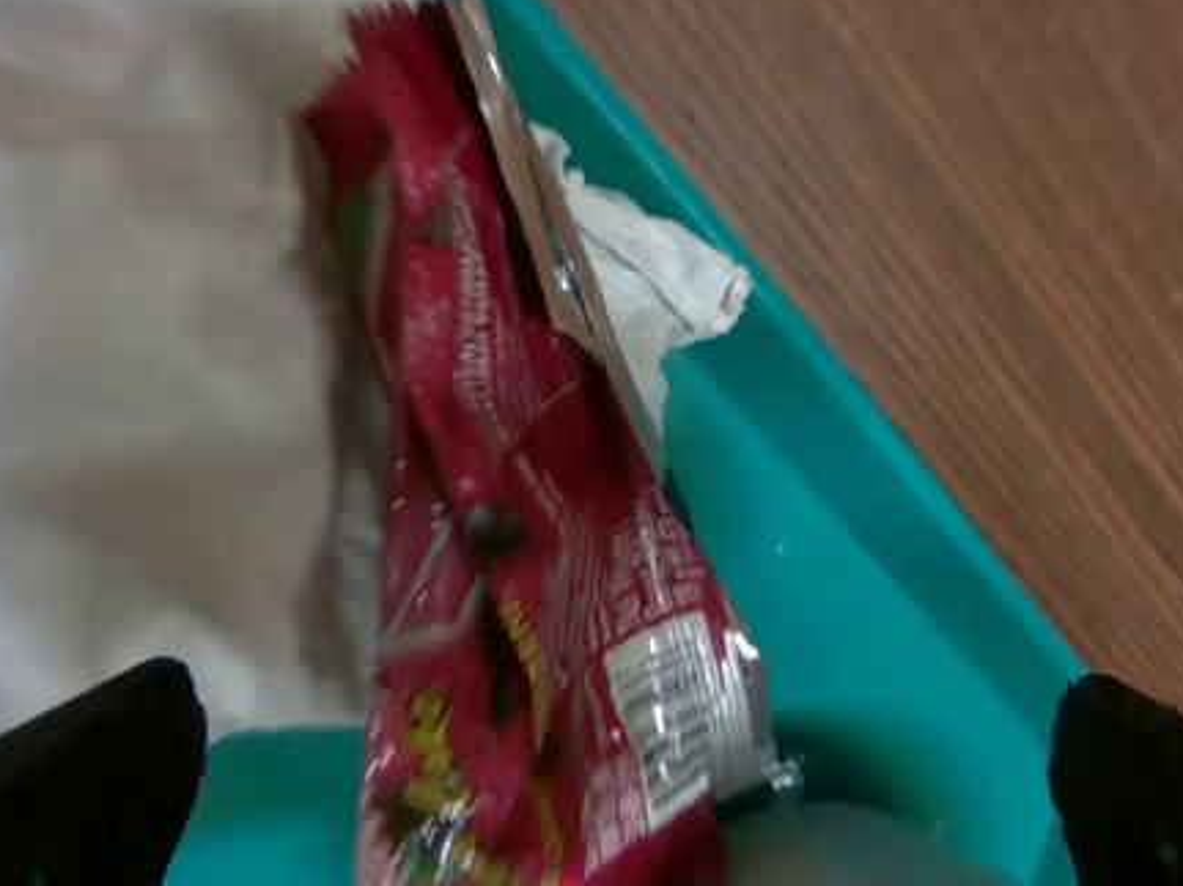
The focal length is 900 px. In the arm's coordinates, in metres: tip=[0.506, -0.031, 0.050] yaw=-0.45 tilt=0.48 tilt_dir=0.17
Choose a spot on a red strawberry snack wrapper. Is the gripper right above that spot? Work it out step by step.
Red strawberry snack wrapper: at (569, 709)
Where the gripper would land: (561, 631)
Error right in the image ≈ 0.002 m
Error up in the image ≈ -0.013 m
Image right, in the arm's axes = (cos(yaw), sin(yaw)) = (cos(-0.45), sin(-0.45)) = (0.900, -0.435)
Image up, in the arm's axes = (-sin(yaw), cos(yaw)) = (0.435, 0.900)
Move = error right · image right + error up · image up = 0.002 · (0.900, -0.435) + (-0.013) · (0.435, 0.900) = (-0.004, -0.013) m
Goal = tip + move = (0.506, -0.031) + (-0.004, -0.013) = (0.502, -0.044) m
Length of the move = √((-0.004)² + (-0.013)²) = 0.014 m
Lined up (within 0.02 m)? 0.014 < 0.02, so yes
